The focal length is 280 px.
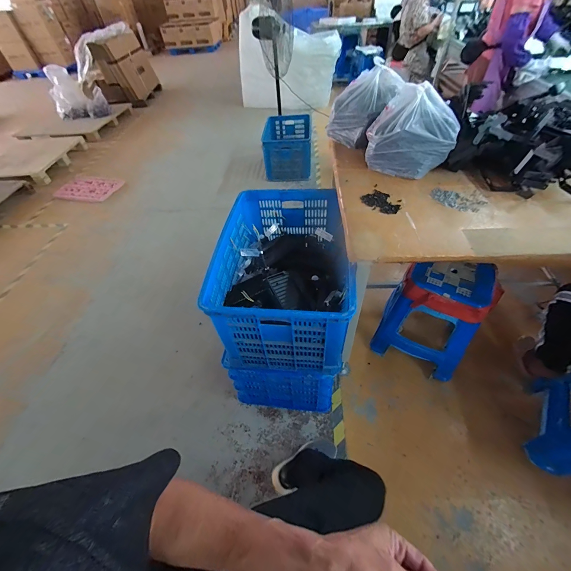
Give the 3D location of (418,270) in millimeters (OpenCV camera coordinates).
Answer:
(507, -56, 1050)

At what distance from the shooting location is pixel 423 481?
3.492ft

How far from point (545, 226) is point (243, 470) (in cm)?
130.4

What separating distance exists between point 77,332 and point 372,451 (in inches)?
65.72

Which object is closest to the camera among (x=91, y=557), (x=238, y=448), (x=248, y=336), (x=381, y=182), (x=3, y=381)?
(x=91, y=557)

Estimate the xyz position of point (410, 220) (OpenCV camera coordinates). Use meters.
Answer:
(0.369, -0.191, 0.814)

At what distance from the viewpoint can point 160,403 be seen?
1328mm

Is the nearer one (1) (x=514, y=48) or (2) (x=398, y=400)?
(2) (x=398, y=400)

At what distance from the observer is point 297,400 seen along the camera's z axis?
117.3cm

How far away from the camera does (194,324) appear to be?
1.55 meters

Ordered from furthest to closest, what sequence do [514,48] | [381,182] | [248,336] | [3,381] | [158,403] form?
[514,48]
[3,381]
[158,403]
[381,182]
[248,336]

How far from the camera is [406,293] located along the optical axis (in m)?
1.06

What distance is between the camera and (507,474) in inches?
42.43

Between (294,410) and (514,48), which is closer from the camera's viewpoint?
(294,410)

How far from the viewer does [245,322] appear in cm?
76.3

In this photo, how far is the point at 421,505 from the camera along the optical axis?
1.02 metres

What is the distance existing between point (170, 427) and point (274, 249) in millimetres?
931

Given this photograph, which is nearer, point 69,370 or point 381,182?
point 381,182

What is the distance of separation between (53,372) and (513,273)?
2580 mm

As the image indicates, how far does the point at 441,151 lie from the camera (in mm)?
922

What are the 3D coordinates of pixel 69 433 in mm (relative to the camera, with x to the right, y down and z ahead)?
(-985, 676, 1259)

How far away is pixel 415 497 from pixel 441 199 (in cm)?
108.4

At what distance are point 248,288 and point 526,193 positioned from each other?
0.92m
